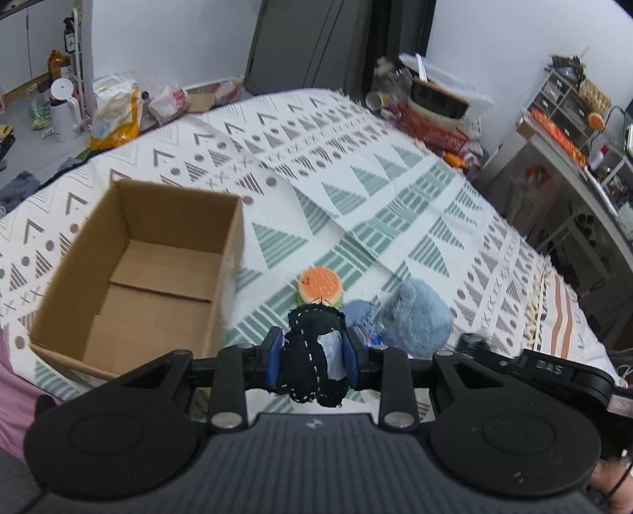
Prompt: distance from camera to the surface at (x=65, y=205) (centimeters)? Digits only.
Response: 30.9

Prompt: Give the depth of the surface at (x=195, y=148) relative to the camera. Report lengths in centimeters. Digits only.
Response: 43.4

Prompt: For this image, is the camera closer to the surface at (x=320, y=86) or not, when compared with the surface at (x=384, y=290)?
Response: No

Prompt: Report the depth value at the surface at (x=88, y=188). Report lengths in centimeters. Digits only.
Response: 33.5

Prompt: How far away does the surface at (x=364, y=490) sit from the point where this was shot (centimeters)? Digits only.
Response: 4.0

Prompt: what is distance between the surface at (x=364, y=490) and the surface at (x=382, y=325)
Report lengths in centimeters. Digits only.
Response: 25.5

